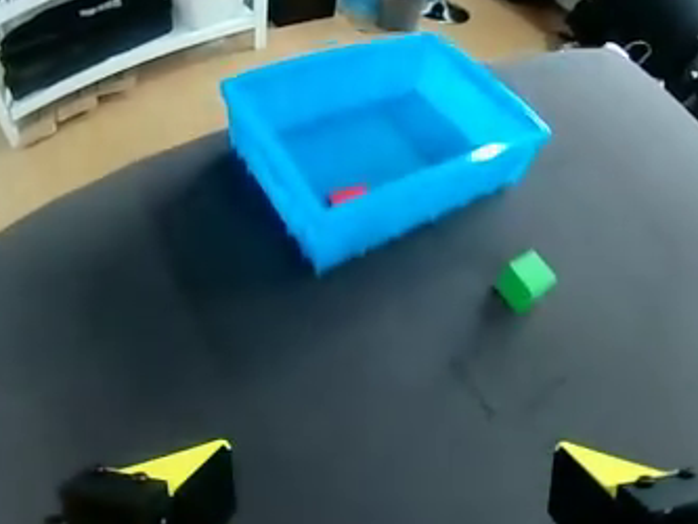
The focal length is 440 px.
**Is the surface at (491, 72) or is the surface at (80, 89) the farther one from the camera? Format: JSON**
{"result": "surface at (80, 89)"}

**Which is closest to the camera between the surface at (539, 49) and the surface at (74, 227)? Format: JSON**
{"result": "surface at (74, 227)"}

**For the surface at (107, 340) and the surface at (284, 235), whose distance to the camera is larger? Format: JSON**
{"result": "surface at (284, 235)"}

